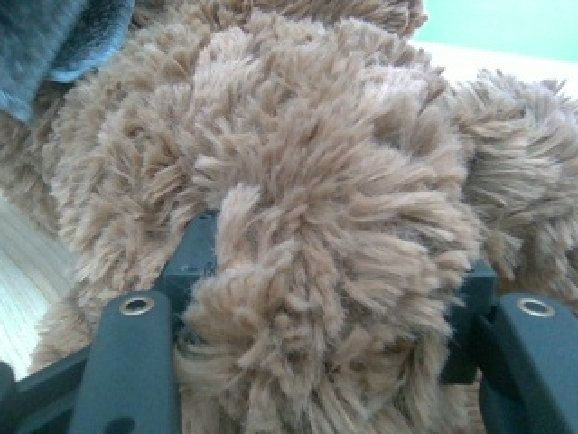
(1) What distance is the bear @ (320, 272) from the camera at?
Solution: ~0.071 meters
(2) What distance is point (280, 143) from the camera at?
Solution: ~0.081 meters
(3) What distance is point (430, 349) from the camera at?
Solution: ~0.073 meters
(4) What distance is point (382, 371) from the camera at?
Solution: ~0.073 meters
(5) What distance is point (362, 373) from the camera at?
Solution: ~0.072 meters
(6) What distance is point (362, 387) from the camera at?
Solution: ~0.071 meters
